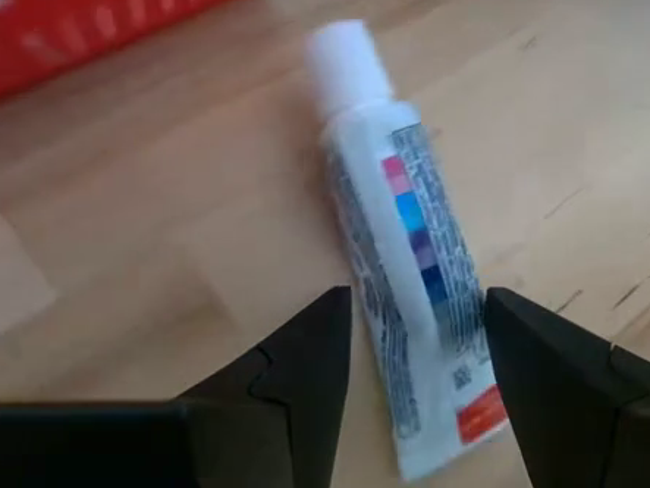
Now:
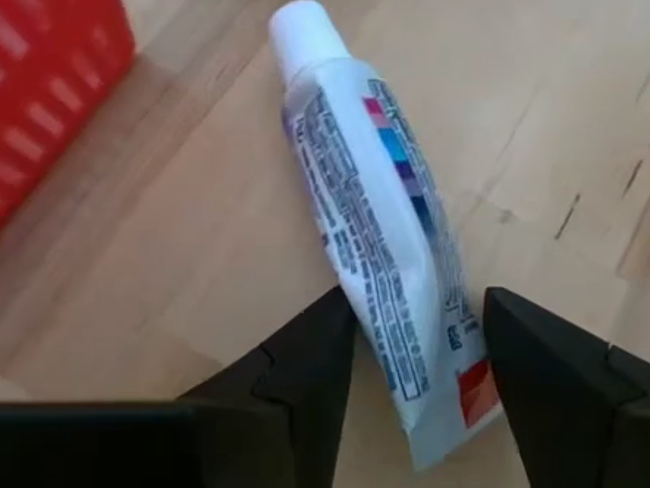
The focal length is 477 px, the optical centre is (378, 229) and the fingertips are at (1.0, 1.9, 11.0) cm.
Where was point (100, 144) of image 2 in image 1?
[189, 43]
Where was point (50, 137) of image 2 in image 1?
[160, 12]
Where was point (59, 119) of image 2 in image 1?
[174, 0]
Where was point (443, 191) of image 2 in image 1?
[469, 244]
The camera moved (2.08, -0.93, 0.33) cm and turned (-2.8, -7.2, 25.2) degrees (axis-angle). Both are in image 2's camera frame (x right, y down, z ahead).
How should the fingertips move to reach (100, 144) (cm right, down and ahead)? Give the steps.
In image 1: (189, 43)
Lens distortion: small
Corrected for the turn = (189, 43) rotated by (2.8, 7.2, -25.2) degrees = (188, 109)
Disparity in x = 188 - 100 = 88 px
Pixels from centre = 188 - 378 = -190 px
Depth = (focal length * move right - pixels from centre * move ahead) / disparity = (477 * 2.08 - (-190) * 0.33) / 88 = (992.16 - (-62.7)) / 88 = 1054.86 / 88 = 12.0 cm
Right of the camera = (x - centre x) * depth / focal length = (100 - 378) * 12.0 / 477 = -7.0 cm
Down from the camera = (y - centre y) * depth / focal length = (144 - 229) * 12.0 / 477 = -2.1 cm
Offset = (right, down, depth) - fingertips = (-7.0, -2.1, 12.0) - (1.0, 1.9, 11.0) = (-8.0, -4.0, 1.0) cm
Is that point where the fingertips would close? no
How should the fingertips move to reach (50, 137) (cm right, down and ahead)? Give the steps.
In image 1: (160, 12)
Lens distortion: small
Corrected for the turn = (160, 12) rotated by (2.8, 7.2, -25.2) degrees = (152, 95)
Disparity in x = 152 - 50 = 102 px
Pixels from centre = 152 - 378 = -226 px
Depth = (focal length * move right - pixels from centre * move ahead) / disparity = (477 * 2.08 - (-226) * 0.33) / 102 = (992.16 - (-74.58)) / 102 = 1066.74 / 102 = 10.5 cm
Right of the camera = (x - centre x) * depth / focal length = (50 - 378) * 10.5 / 477 = -7.2 cm
Down from the camera = (y - centre y) * depth / focal length = (137 - 229) * 10.5 / 477 = -2.0 cm
Offset = (right, down, depth) - fingertips = (-7.2, -2.0, 10.5) - (1.0, 1.9, 11.0) = (-8.2, -3.9, -0.5) cm
Is that point where the fingertips would close? no
